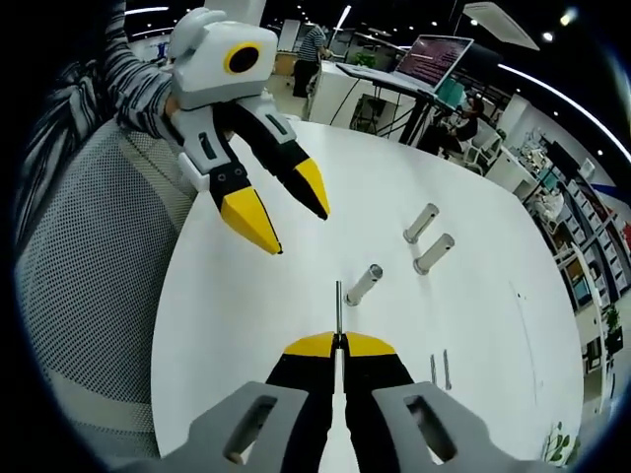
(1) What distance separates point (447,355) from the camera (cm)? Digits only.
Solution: 19.2
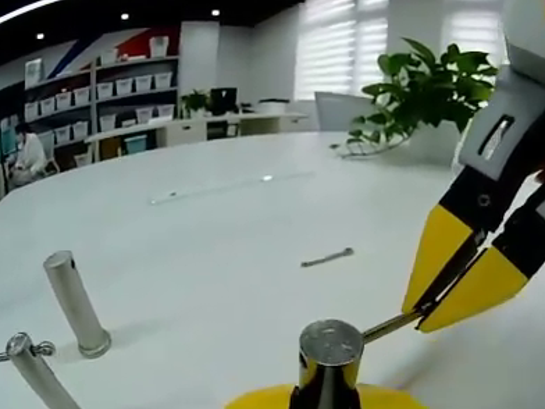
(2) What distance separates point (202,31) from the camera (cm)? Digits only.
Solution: 453.0
